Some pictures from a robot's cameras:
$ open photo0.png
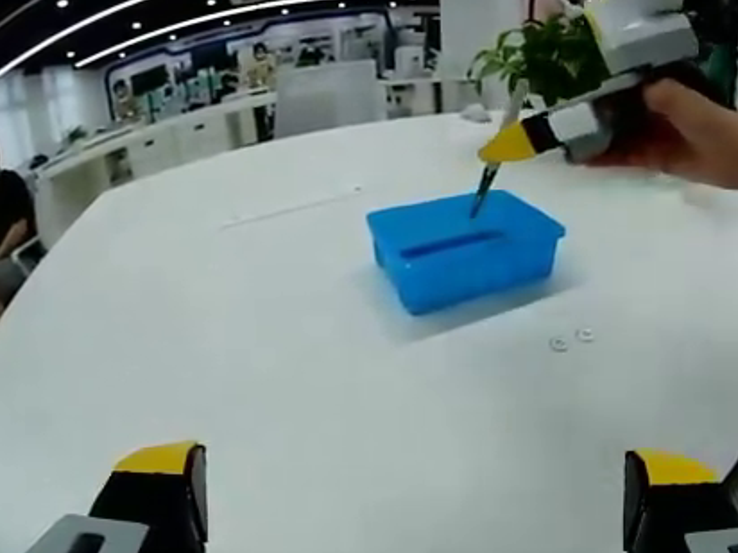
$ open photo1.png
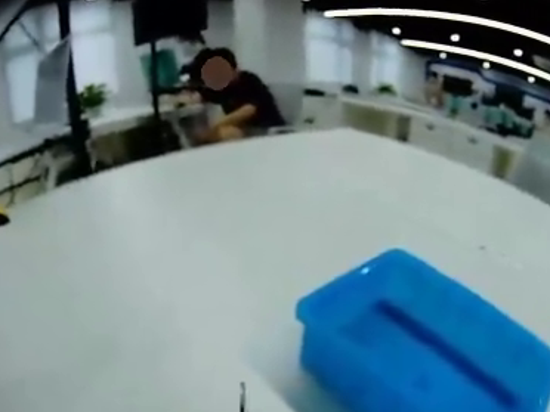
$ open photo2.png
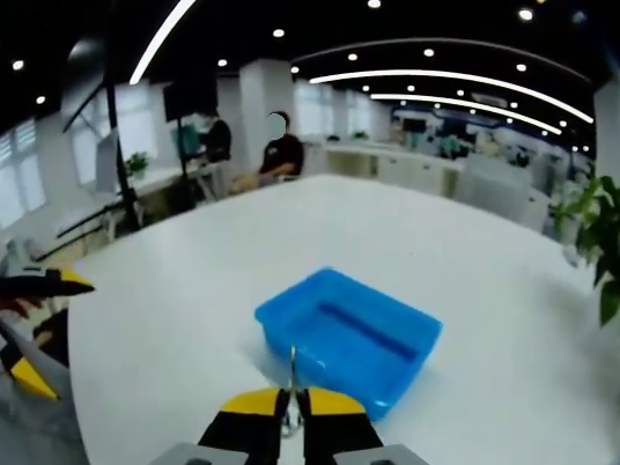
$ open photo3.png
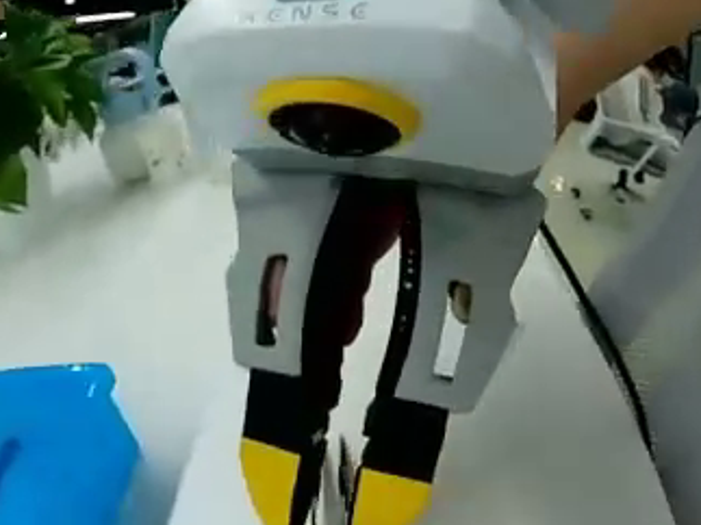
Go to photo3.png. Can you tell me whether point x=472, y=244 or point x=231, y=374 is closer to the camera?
point x=472, y=244
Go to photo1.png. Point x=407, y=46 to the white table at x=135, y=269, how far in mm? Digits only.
6228
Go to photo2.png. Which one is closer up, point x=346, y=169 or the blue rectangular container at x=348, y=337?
blue rectangular container at x=348, y=337
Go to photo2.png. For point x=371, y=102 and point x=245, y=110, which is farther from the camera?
point x=371, y=102
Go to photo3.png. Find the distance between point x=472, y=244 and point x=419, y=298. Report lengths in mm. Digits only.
20
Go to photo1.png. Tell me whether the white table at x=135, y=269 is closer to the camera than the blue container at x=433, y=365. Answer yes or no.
No.
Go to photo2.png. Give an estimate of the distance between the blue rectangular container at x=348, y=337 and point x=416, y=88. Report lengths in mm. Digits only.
5611
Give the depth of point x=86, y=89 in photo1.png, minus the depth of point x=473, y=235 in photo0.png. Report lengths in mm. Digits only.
1963
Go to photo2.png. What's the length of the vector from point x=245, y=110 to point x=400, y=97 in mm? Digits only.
3429
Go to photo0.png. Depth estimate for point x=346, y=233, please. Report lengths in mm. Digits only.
478
